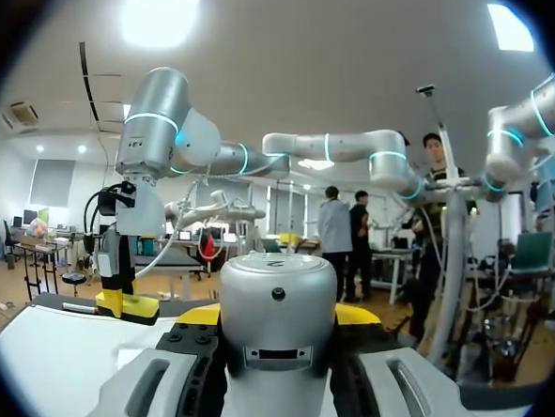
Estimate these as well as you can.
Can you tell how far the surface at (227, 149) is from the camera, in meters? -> 0.515 meters
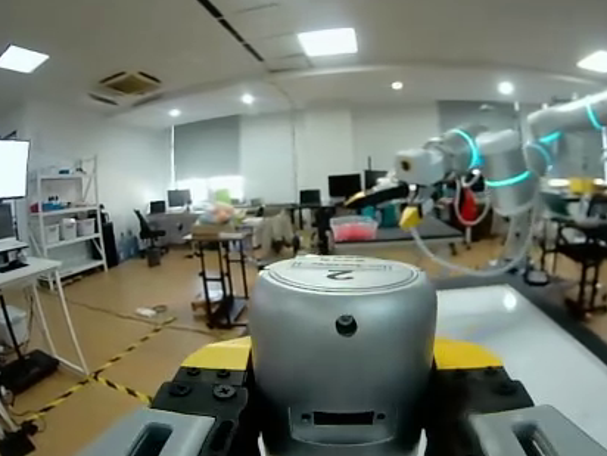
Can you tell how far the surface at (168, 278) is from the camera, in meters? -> 3.751 meters
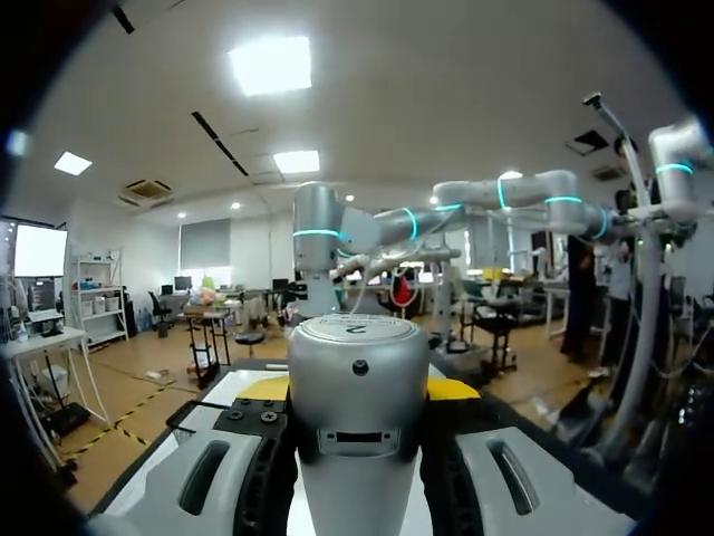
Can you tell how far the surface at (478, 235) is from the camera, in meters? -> 4.357 meters
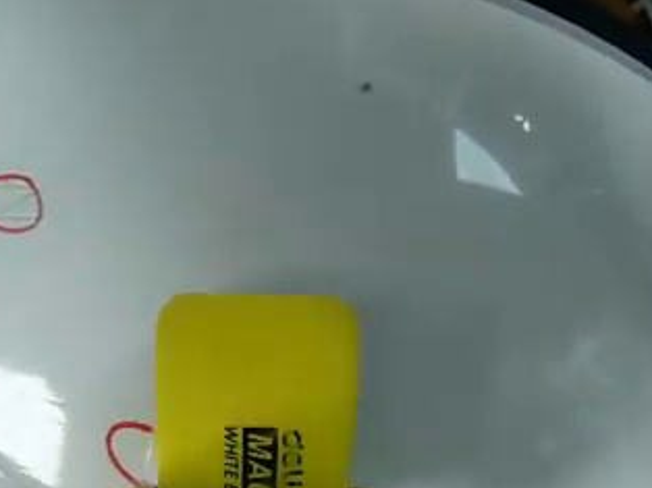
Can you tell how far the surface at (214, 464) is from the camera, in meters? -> 0.083 meters
